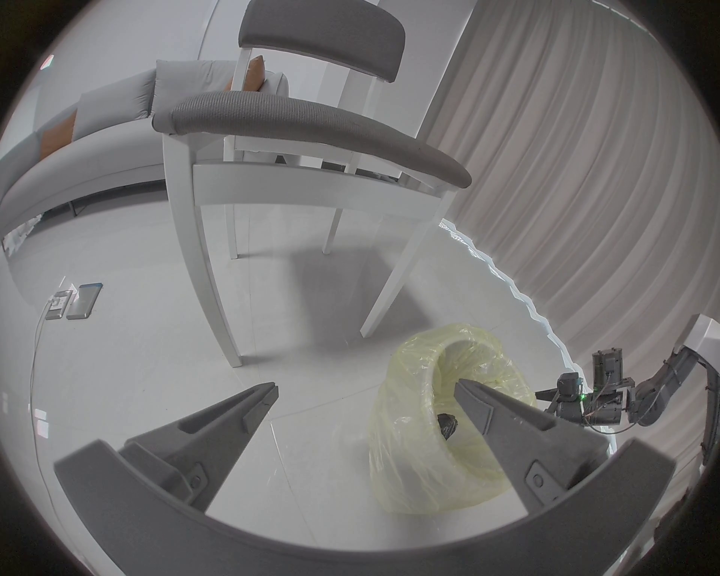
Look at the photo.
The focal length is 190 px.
| pixel column 490, row 262 minus pixel column 312, row 182 depth (cm) | 110.9 |
| pixel column 224, row 332 minus pixel column 189, row 213 depth (cm) | 13.6 |
| pixel column 537, row 240 minus pixel column 212, row 176 depth (cm) | 84.9 |
| estimated 3D distance, pixel column 189, row 213 to pixel column 342, row 179 (cm) | 15.8 |
| range pixel column 224, row 332 to pixel column 312, row 182 (cm) | 26.9 |
